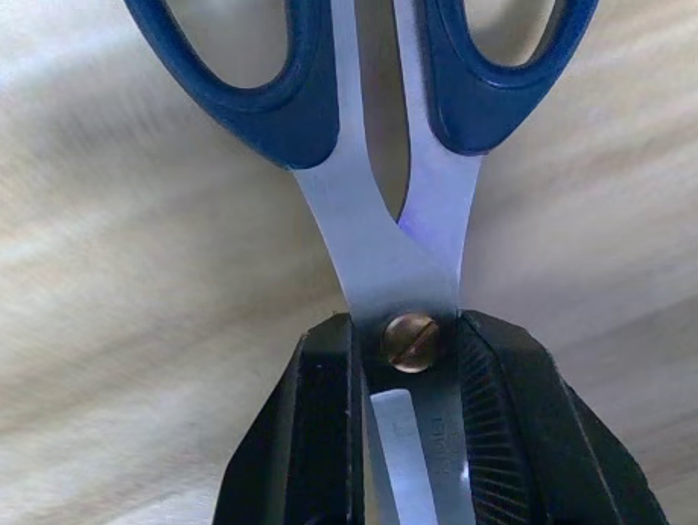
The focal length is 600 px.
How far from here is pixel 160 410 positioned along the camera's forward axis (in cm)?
11.3

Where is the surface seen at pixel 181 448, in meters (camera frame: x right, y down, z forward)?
(-0.032, 0.036, 0.114)

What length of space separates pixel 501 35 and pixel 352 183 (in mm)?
45

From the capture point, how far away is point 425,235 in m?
0.094

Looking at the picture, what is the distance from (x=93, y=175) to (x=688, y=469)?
13.5cm

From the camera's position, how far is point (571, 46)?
96mm

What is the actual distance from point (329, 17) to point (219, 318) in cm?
5.6

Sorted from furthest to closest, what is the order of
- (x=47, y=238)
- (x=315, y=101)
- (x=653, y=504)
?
(x=47, y=238), (x=315, y=101), (x=653, y=504)

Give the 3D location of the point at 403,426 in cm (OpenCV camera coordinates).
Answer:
(0.9, 2.7, 9.9)

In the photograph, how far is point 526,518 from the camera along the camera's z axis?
6.1 centimetres

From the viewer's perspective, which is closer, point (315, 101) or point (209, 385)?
point (315, 101)

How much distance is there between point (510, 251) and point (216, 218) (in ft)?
0.183

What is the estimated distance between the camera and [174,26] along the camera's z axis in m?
0.090

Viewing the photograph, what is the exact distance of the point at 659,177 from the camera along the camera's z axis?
119mm

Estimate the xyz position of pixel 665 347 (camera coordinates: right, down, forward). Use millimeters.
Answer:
(66, 18, 123)

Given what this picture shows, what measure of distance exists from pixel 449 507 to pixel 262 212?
0.062 metres

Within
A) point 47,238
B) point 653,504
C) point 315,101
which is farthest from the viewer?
point 47,238

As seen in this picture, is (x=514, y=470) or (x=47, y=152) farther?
(x=47, y=152)

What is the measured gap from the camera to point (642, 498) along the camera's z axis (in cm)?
6.3

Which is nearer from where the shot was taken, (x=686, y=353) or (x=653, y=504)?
(x=653, y=504)

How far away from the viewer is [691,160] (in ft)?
0.394

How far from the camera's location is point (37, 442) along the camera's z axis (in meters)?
0.112

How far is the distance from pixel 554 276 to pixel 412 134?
45 mm
